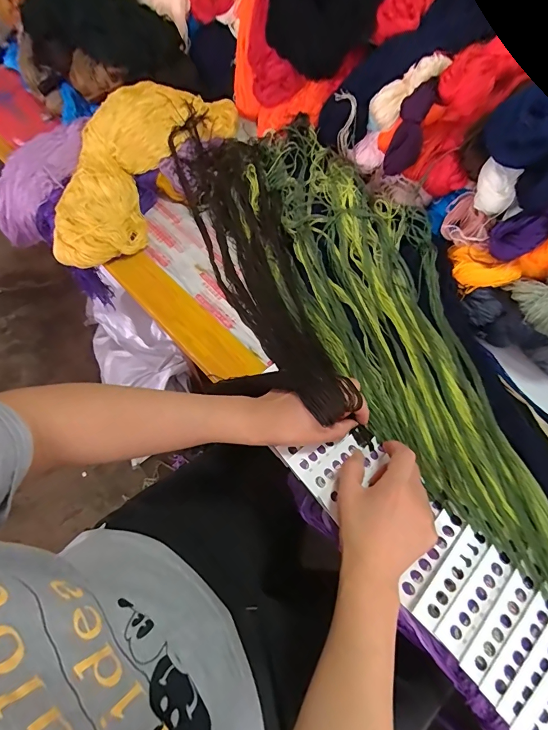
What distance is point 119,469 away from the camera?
1079 millimetres

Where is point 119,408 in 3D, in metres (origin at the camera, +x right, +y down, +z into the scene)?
(-0.150, 0.042, 0.367)

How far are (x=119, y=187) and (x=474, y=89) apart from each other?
0.52 meters

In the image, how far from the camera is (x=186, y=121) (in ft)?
2.21

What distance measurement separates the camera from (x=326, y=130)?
587 mm

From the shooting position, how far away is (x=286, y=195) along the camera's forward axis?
1.917ft

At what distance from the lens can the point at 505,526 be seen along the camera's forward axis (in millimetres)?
353

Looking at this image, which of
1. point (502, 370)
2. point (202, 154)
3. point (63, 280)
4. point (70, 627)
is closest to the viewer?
point (70, 627)

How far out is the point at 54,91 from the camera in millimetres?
774

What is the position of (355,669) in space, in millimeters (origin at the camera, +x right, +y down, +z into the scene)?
(64, 239, 297)

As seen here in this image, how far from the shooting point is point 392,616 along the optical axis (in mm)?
321

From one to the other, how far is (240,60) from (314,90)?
18.5 centimetres

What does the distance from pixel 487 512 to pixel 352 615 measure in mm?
161

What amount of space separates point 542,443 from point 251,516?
41.4 centimetres

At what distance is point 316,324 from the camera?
20.28 inches

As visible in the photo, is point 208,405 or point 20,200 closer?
point 208,405

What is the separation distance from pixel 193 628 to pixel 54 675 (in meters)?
0.15

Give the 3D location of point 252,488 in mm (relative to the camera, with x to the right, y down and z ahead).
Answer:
(-35, 202, 616)

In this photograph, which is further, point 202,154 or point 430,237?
point 202,154

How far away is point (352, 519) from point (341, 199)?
1.408 feet

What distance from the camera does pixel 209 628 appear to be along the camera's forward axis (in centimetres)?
36.3

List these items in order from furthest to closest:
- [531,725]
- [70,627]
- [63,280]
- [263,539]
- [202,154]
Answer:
[63,280] → [202,154] → [263,539] → [531,725] → [70,627]

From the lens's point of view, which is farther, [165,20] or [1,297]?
[1,297]
